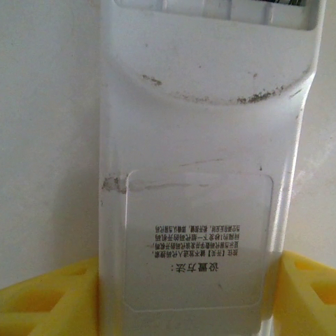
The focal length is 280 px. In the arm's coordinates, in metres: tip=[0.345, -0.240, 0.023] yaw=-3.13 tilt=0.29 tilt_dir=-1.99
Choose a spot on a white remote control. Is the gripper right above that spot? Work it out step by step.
White remote control: pixel (198, 140)
Spot straight below the gripper: (189, 269)
Error right in the image ≈ 0.001 m
Error up in the image ≈ 0.045 m
Image right, in the arm's axes = (cos(yaw), sin(yaw)) = (cos(-3.13), sin(-3.13)) = (-1.000, -0.012)
Image up, in the arm's axes = (-sin(yaw), cos(yaw)) = (0.012, -1.000)
Move = error right × image right + error up × image up = 0.001 × (-1.000, -0.012) + 0.045 × (0.012, -1.000) = (0.000, -0.045) m
Target = tip + move = (0.345, -0.240) + (0.000, -0.045) = (0.345, -0.285) m
Distance to move = √(0.000² + (-0.045)²) = 0.045 m
Lined up (within 0.02 m)? 0.045 ≥ 0.02, so no
